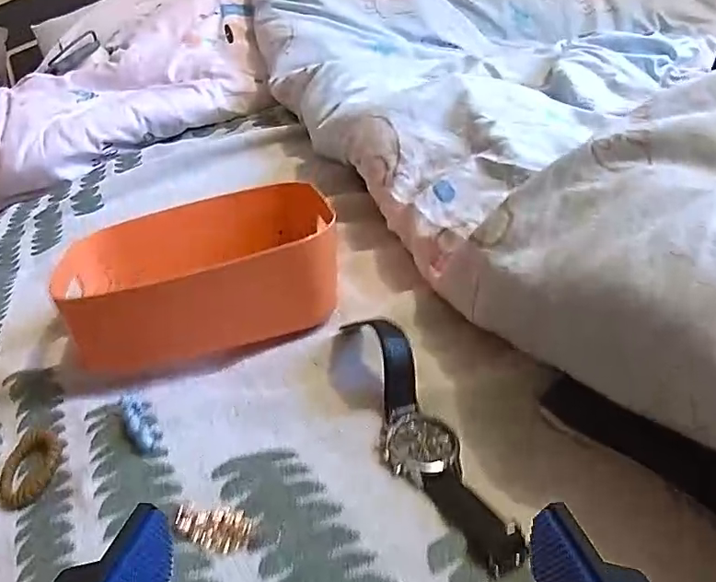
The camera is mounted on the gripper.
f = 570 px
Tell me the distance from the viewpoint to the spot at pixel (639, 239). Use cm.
Approx. 25 cm
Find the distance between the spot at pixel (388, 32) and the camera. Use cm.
Approx. 100 cm
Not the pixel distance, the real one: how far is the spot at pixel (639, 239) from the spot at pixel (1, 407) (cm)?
Approx. 44 cm
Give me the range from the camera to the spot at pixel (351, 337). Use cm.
Approx. 37 cm
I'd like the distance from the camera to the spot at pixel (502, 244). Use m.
Approx. 0.33 m
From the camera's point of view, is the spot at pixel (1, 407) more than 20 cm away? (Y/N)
Y
